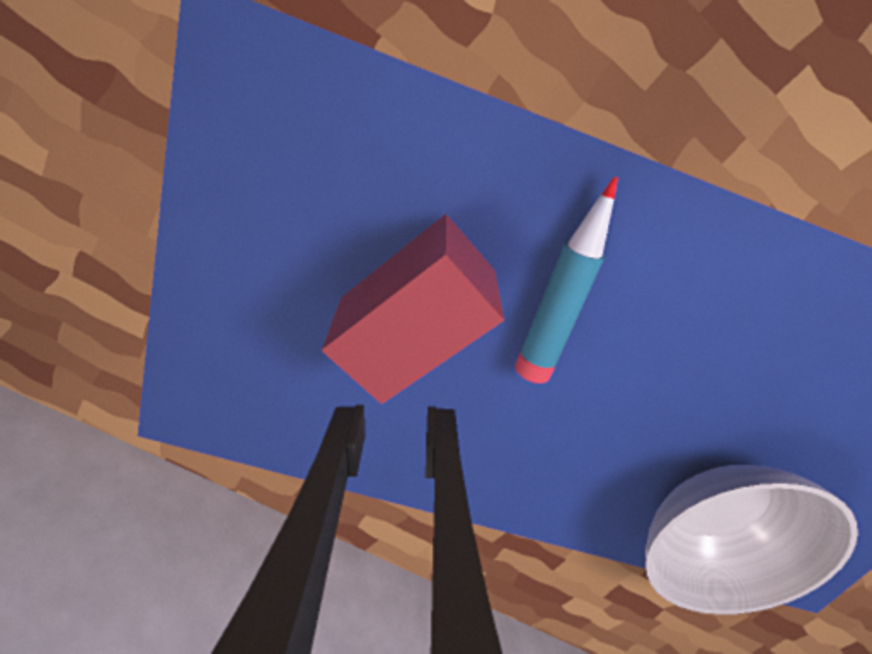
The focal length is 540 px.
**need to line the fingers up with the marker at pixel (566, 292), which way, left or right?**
right

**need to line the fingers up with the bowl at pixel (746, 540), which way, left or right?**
right

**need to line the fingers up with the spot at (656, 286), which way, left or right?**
right

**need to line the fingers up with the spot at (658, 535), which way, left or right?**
right

